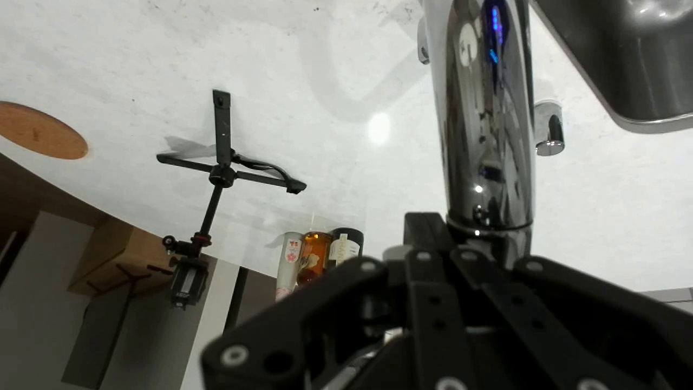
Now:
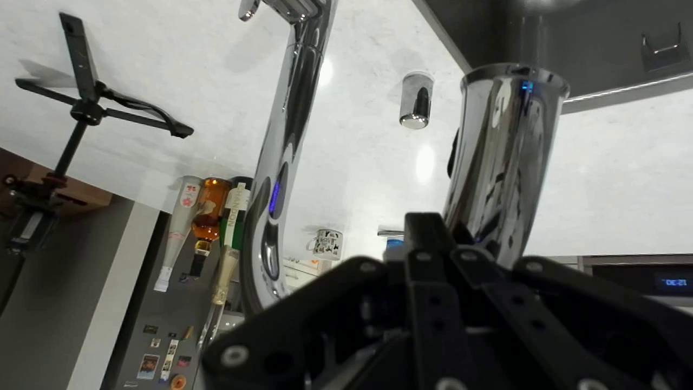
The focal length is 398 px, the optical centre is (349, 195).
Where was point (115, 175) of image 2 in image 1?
[219, 238]
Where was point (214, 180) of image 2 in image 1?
[315, 234]
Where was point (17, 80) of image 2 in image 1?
[158, 155]
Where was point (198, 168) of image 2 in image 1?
[301, 223]
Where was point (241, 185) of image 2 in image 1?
[343, 236]
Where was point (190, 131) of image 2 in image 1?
[304, 186]
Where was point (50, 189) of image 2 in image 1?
[198, 247]
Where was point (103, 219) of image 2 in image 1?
hidden
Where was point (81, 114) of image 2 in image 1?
[218, 177]
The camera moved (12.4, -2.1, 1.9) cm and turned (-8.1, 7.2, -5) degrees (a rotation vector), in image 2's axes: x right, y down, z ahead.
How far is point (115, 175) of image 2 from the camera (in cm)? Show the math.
Match in image 1: (219, 238)
Lens distortion: small
With the camera's turn undone = (219, 238) rotated by (8.1, -7.2, 5) degrees = (161, 168)
Shift in x = 161 - 115 = 46 px
Pixels from centre = 161 - 349 = -188 px
Depth = (focal length * move right - pixels from centre * move ahead) / shift = (398 * 12.4 - (-188) * 1.9) / 46 = (4935.2 - (-357.2)) / 46 = 5292.4 / 46 = 115.1 cm
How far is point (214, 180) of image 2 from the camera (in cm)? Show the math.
Match in image 1: (315, 234)
Lens distortion: small
With the camera's turn undone = (315, 234) rotated by (8.1, -7.2, 5) degrees = (263, 172)
Shift in x = 263 - 214 = 49 px
Pixels from centre = 263 - 349 = -86 px
Depth = (focal length * move right - pixels from centre * move ahead) / shift = (398 * 12.4 - (-86) * 1.9) / 49 = (4935.2 - (-163.4)) / 49 = 5098.6 / 49 = 104.1 cm
